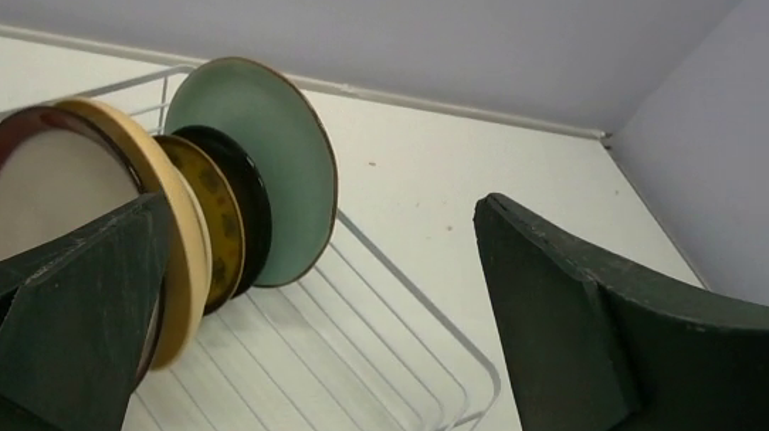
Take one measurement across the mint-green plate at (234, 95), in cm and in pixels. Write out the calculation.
Real size: about 18.6 cm
Edges: (206, 64), (320, 256)
Size in pixels = sqrt((320 - 206)^2 + (256 - 64)^2) = 223 px
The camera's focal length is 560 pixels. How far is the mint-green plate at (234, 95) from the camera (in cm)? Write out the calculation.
Distance from the camera = focal length * real size / size in pixels = 560 * 18.6 / 223 = 46.7 cm
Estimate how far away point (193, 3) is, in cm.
69.0
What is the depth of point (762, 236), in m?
0.794
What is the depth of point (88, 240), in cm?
10.6
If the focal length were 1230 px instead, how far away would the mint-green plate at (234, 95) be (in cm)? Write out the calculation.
Distance from the camera = focal length * real size / size in pixels = 1230 * 18.6 / 223 = 102.6 cm
